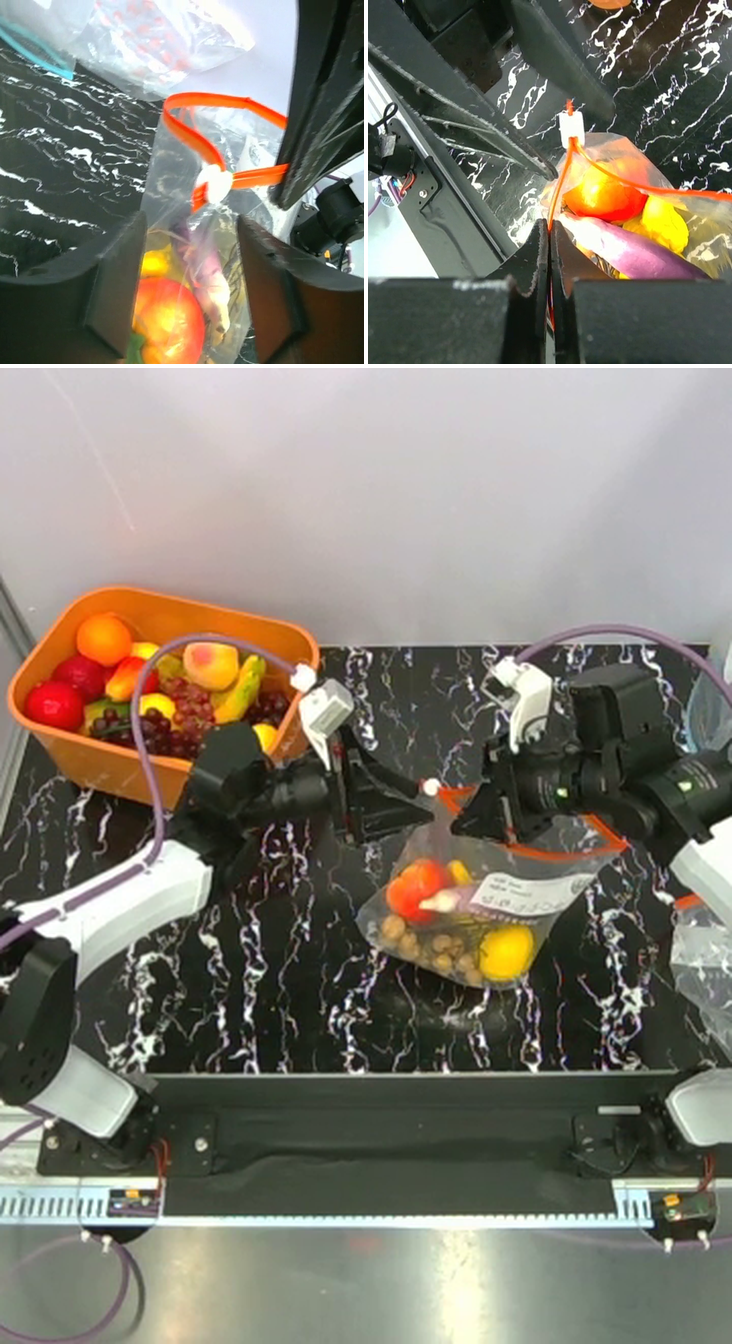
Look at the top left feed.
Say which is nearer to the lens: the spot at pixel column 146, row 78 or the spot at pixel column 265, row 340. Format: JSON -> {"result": "spot at pixel column 265, row 340"}
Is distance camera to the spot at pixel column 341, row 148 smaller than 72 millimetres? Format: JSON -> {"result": false}
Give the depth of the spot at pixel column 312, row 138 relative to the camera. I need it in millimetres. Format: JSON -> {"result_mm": 140}
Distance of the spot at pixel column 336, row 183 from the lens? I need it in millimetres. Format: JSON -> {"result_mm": 466}
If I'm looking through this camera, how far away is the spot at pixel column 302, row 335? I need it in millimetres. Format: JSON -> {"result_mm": 65}
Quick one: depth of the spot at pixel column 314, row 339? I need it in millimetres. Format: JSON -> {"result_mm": 61}
